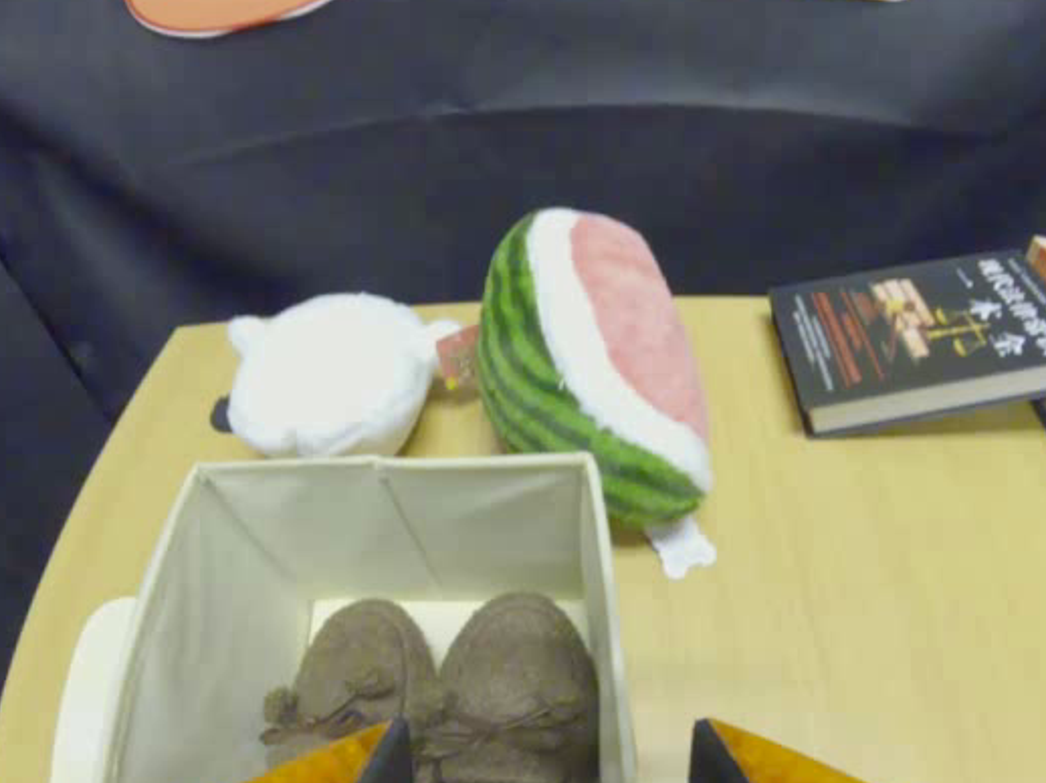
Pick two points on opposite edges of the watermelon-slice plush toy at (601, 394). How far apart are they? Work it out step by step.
True size: about 13.5 cm
Endpoints: (491, 422), (696, 371)
Apparent size = sqrt((696 - 491)^2 + (422 - 371)^2) = 211 px
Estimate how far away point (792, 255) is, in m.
0.705
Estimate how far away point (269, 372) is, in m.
0.402
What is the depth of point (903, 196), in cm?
63.7
